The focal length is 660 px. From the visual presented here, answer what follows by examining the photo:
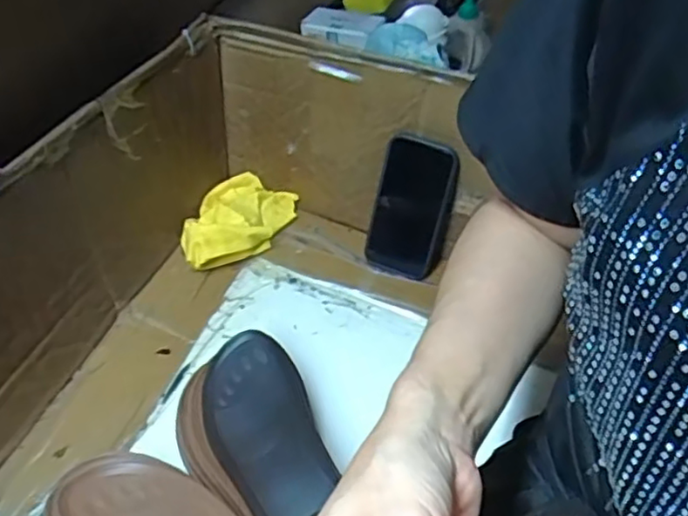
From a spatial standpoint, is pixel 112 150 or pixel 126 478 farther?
pixel 112 150

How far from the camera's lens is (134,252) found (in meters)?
0.749

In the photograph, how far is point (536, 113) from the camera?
13.45 inches

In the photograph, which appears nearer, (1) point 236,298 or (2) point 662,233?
(2) point 662,233

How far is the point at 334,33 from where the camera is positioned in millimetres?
946

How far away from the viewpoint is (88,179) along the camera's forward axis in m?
0.646

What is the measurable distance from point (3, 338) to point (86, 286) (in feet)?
0.357

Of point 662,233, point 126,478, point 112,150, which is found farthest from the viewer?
point 112,150

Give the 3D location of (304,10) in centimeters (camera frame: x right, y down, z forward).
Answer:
(-6.2, -39.4, 104.8)

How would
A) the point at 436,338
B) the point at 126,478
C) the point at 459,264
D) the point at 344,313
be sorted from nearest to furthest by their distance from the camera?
the point at 436,338
the point at 459,264
the point at 126,478
the point at 344,313

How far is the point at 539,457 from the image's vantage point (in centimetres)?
40.6

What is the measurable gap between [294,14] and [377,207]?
43.8 centimetres

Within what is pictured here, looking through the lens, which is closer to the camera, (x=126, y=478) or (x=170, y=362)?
(x=126, y=478)

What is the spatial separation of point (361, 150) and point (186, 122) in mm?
200

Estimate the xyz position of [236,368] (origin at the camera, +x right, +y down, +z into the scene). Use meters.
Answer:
(-0.106, 0.109, 0.654)

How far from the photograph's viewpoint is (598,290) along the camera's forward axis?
0.907 feet

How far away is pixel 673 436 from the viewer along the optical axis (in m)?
0.256

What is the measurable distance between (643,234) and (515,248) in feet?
0.505

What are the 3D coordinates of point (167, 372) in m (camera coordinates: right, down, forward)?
(-0.188, 0.123, 0.705)

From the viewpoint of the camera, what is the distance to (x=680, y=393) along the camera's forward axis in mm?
244

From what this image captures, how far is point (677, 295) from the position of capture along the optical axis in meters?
0.233

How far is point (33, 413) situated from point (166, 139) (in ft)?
1.030

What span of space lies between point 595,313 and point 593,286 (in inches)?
0.61
